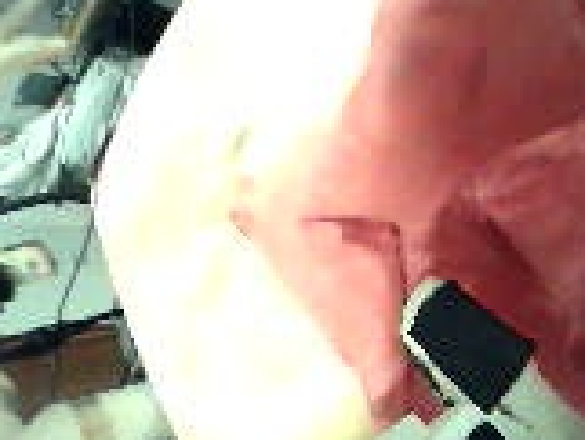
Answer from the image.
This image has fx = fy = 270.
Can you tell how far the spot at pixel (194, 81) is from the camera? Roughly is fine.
0.29 meters
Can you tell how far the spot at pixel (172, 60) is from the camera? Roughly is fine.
0.33 meters
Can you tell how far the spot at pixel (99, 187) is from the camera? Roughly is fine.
0.45 meters
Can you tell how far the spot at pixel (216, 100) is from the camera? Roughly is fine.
0.27 meters
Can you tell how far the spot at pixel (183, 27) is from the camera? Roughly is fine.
0.33 meters
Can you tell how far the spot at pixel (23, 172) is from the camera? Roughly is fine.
0.84 meters
